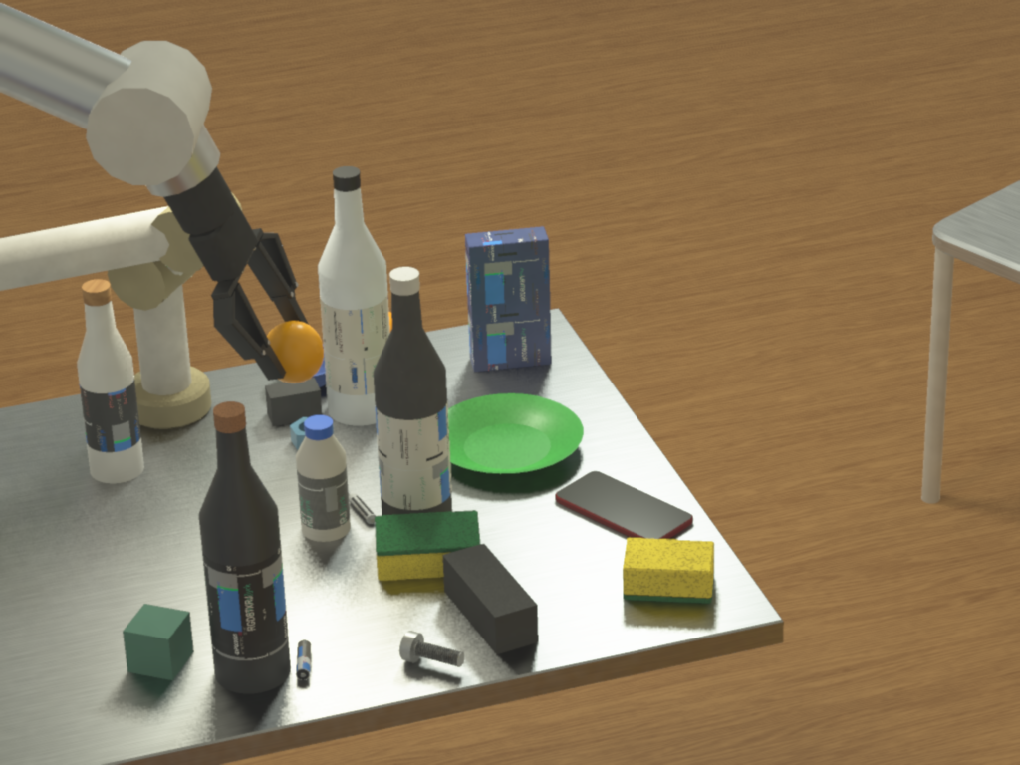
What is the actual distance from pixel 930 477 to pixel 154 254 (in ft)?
5.164

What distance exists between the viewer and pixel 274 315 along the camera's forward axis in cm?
478.7

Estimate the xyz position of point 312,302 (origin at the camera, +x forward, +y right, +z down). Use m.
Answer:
(4.824, -0.345, -0.140)

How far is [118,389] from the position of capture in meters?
2.998

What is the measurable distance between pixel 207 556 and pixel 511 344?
689 millimetres

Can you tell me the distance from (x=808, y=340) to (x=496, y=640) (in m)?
2.009

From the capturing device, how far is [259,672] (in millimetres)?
2698

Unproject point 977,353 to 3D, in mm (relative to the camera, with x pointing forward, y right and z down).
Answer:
(4605, 778, -49)

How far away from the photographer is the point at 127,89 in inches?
98.59

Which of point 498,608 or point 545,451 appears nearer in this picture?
point 498,608

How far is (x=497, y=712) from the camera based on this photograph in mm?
3784

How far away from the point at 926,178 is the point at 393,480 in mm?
2495

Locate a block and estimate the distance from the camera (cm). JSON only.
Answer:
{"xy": [293, 401], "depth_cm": 314.1}

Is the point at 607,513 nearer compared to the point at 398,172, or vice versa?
the point at 607,513

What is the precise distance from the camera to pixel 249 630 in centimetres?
267.1

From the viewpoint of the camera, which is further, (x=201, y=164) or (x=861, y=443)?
(x=861, y=443)

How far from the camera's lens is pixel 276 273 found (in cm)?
271.8

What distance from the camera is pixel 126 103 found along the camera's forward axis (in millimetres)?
2511
